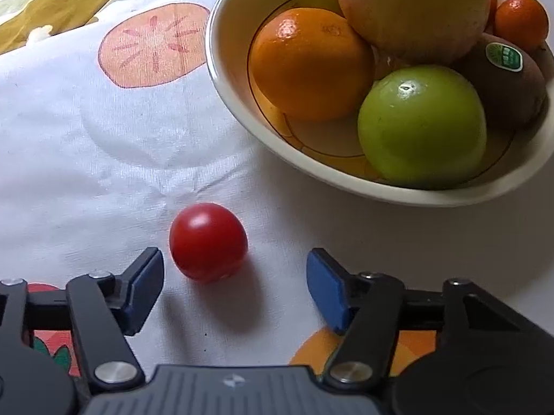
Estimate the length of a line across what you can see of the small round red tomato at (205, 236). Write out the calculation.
Real span ~ 3.2 cm
Opposite edges: (195, 204), (220, 279)
Span in the image = sqrt((220 - 195)**2 + (279 - 204)**2) = 79 px
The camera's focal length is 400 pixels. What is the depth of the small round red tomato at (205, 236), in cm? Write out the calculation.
Distance = focal length * real span / span in the image = 400 * 3.2 / 79 = 16.2 cm
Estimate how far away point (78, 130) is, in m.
0.222
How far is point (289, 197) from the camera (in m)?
0.185
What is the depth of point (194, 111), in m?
0.219
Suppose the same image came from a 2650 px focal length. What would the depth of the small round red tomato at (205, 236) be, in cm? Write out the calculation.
Distance = focal length * real span / span in the image = 2650 * 3.2 / 79 = 107.3 cm
